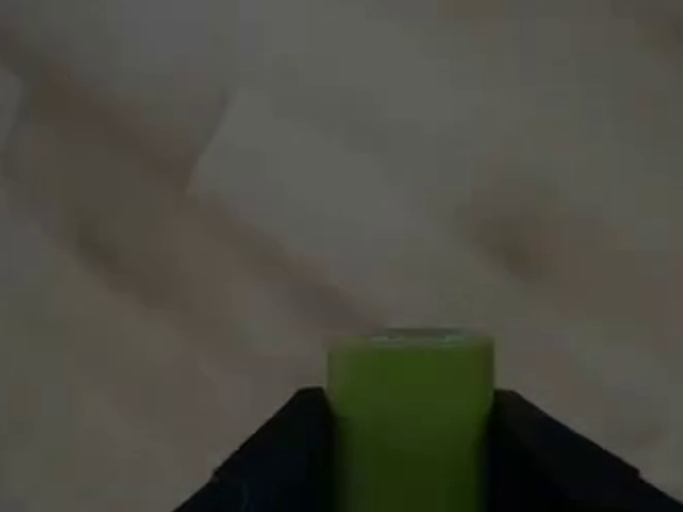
Depth of the spot at pixel column 549, row 133 minus depth of the yellow-green block at column 411, row 480?
(A) 0.12 m
(B) 0.26 m
(C) 0.03 m
(D) 0.06 m

(A) 0.12 m

is the camera less than 0.6 m away from the spot at pixel column 44, row 391
(A) Yes
(B) No

(A) Yes

Tell me the distance from the viewpoint to the spot at pixel column 91, row 116.
(A) 0.26 m
(B) 0.44 m

(A) 0.26 m

How far away from the viewer does the spot at pixel column 634, row 405 sit?
(A) 0.15 m
(B) 0.22 m
(C) 0.10 m

(B) 0.22 m

